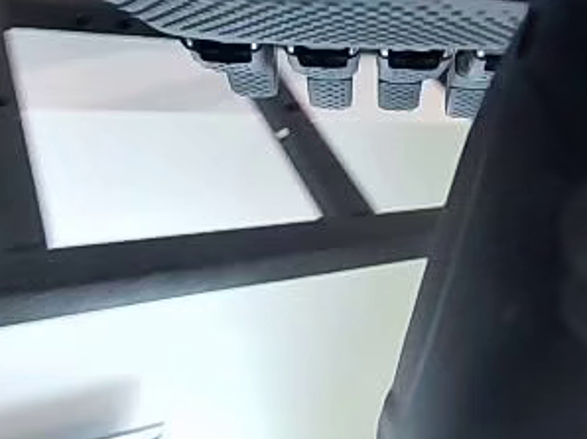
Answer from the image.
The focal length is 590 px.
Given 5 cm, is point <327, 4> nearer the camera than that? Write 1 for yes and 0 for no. 0
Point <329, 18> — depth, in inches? 2.9 in
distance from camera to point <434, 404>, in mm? 56 mm
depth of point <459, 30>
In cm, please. 6.9 cm
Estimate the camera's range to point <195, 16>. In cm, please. 8.1 cm
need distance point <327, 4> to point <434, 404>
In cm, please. 4.6 cm
